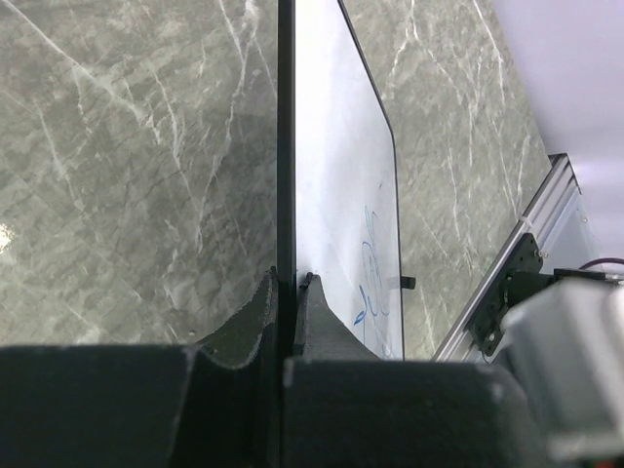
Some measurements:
So how far away from us is pixel (255, 137) in this picture? Measure in centimeters. A rough figure will do.

The camera is 34 cm from pixel (255, 137).

How much farther from the viewer is pixel (483, 258) than pixel (274, 191)? Measure in centimeters. A rough figure will do.

Estimated 19 cm.

What distance is pixel (535, 237) from the camera at? Measure in centimeters. A rough figure will do.

Approximately 62 cm.

Is pixel (397, 97) more remote from the camera than pixel (457, 321)?

No

how far between pixel (397, 97) and pixel (483, 258)
Measure in centimeters. A rough figure will do.

approx 26 cm

Depth to pixel (453, 251), please. Measure in centimeters. A rough figure will do.

Looks like 50 cm.

